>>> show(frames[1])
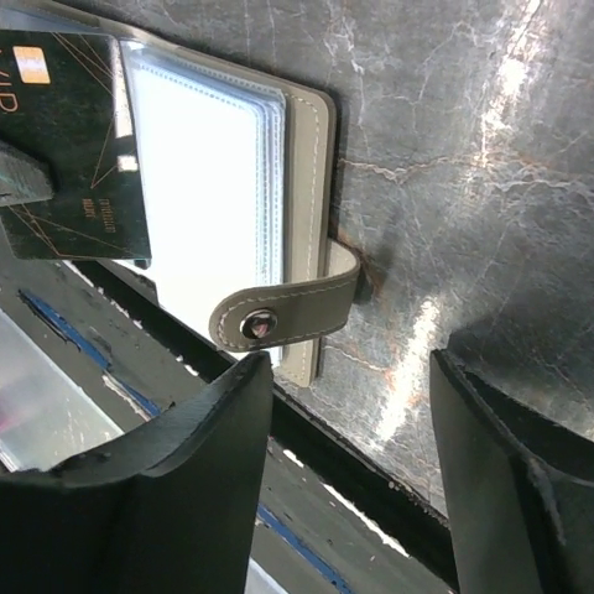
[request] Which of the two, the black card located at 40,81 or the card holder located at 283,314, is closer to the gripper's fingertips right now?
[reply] The card holder
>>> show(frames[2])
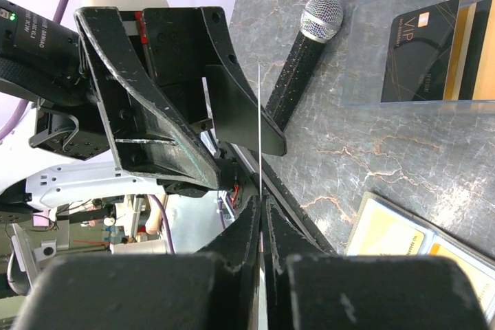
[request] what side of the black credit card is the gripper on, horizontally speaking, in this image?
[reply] Left
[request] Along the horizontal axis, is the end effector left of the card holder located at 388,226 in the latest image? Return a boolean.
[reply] True
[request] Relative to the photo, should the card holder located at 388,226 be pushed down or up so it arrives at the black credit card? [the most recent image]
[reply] Up
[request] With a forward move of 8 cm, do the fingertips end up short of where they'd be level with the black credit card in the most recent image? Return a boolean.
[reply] True
